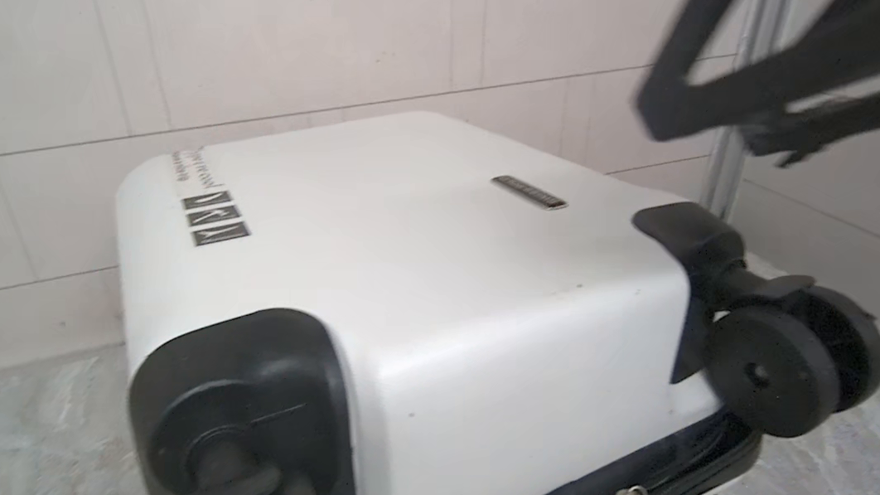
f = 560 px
Q: What's the minimum gripper opening that fits around the black caster wheel near (x=771, y=368)?
A: Approx. 4.9 centimetres
Q: the depth at the black caster wheel near (x=771, y=368)?
A: Approx. 24.5 centimetres
